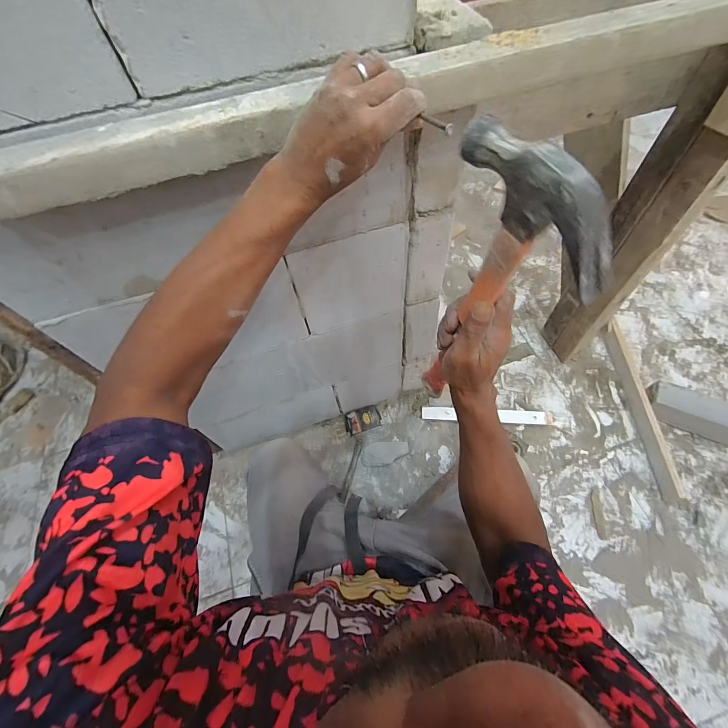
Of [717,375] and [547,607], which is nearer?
[547,607]

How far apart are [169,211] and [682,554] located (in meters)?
1.194

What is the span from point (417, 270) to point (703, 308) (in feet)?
3.570

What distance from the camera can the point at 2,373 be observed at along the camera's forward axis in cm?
106.5

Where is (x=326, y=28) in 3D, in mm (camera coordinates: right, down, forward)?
(-34, -305, 312)

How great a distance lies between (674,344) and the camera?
1.027 meters

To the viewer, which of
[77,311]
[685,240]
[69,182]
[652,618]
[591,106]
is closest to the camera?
[69,182]

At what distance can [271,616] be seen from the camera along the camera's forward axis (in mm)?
263

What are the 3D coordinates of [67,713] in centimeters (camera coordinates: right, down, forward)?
(-12.6, 14.9, 14.5)

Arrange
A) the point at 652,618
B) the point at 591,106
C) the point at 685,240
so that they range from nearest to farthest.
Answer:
the point at 591,106 < the point at 652,618 < the point at 685,240

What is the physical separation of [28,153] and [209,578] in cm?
86.2

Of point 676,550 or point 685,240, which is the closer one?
point 676,550

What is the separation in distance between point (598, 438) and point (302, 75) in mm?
1022

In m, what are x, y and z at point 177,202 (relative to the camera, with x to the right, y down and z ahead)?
(-0.219, -0.190, 0.403)

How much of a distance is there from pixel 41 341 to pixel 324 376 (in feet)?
1.610

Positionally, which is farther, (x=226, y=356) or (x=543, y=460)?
(x=543, y=460)

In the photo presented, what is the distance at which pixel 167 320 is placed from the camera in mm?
274

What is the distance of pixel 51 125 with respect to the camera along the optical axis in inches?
11.99

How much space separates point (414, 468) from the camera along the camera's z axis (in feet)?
2.991

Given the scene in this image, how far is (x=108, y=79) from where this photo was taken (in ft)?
0.960

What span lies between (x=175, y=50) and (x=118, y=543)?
0.385 meters

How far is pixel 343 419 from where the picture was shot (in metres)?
0.984

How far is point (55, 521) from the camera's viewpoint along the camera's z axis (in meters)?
0.214
